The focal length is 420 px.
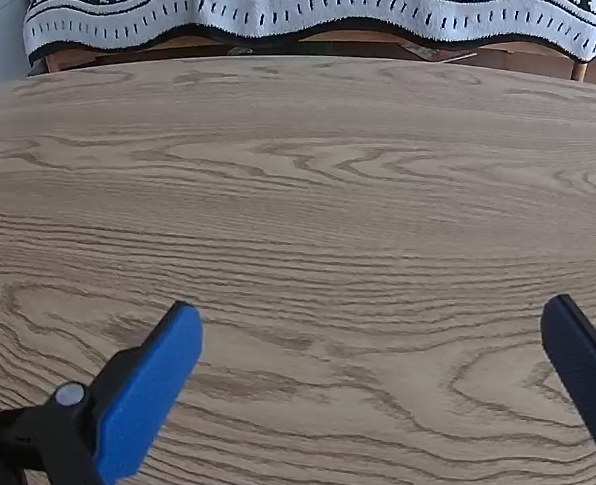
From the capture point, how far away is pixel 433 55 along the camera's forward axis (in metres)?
0.97

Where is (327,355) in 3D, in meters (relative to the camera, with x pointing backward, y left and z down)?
(-0.228, -0.015, 0.062)

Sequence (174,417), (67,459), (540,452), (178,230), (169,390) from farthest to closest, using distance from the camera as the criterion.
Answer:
1. (178,230)
2. (174,417)
3. (540,452)
4. (169,390)
5. (67,459)

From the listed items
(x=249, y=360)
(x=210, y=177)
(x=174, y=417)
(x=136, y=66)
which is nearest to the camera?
(x=174, y=417)

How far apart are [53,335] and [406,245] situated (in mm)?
248

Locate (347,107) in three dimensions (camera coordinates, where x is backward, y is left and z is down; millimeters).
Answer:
(-391, -46, -130)

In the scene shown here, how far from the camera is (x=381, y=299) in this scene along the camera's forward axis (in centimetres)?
24.8

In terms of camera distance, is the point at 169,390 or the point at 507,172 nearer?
the point at 169,390

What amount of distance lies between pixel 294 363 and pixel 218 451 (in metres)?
0.07

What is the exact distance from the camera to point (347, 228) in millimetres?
288

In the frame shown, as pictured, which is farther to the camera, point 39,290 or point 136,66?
point 136,66

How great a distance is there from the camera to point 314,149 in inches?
13.76

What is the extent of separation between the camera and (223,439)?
0.655 ft

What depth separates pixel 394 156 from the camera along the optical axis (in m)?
0.34

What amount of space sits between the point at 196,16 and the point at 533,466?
1.03 metres

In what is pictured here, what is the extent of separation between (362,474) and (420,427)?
0.04 m

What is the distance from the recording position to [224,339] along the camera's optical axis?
0.24m

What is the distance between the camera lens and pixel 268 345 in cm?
23.5

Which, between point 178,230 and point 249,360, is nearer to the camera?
point 249,360

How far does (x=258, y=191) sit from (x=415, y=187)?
12.0cm

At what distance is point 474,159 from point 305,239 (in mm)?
162

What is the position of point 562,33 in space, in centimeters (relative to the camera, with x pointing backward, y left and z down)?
(-78.8, -64.0, -50.7)

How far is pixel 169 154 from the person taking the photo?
1.191 feet
